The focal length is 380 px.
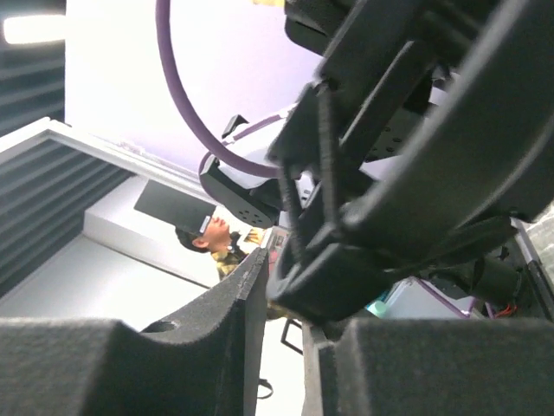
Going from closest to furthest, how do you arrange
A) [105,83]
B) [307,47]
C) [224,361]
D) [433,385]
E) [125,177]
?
[433,385]
[224,361]
[307,47]
[105,83]
[125,177]

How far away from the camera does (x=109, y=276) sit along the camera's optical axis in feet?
12.070

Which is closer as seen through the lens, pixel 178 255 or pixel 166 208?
pixel 166 208

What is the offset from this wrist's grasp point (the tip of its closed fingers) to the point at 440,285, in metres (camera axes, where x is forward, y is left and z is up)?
(0.335, -0.213, -0.084)

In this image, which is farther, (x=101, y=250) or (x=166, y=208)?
(x=101, y=250)

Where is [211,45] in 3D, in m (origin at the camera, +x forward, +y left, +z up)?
(0.720, 0.124, 0.310)

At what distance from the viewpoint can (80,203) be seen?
379.7cm

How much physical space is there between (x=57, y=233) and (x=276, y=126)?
389.8 centimetres

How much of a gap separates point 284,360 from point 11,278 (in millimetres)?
2439

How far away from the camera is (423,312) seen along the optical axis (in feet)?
2.454

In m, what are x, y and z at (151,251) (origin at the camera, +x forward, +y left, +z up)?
(3.839, 1.250, -0.437)

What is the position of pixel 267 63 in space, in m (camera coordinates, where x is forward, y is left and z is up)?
(0.714, 0.018, 0.274)

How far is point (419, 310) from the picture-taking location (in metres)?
0.768

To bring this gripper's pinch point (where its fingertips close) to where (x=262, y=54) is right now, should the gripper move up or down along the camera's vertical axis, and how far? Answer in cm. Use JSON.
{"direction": "up", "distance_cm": 30.7}

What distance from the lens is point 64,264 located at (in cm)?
367.0

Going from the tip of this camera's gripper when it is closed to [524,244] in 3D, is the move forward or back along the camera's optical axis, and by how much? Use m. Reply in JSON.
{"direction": "forward", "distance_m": 0.371}

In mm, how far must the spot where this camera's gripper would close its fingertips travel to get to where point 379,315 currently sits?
854

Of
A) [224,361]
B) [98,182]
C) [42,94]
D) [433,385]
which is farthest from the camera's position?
[98,182]

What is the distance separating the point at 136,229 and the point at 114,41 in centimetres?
326.8

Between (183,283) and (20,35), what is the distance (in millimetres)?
2429

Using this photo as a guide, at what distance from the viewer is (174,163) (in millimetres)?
892

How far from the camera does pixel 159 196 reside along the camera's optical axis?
1.049 metres

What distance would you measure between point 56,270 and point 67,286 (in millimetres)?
210

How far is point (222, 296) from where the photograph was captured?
0.093 metres

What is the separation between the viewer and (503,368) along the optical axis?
0.030m

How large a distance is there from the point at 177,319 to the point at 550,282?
0.521 metres

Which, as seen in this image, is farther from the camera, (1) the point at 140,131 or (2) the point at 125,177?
(2) the point at 125,177
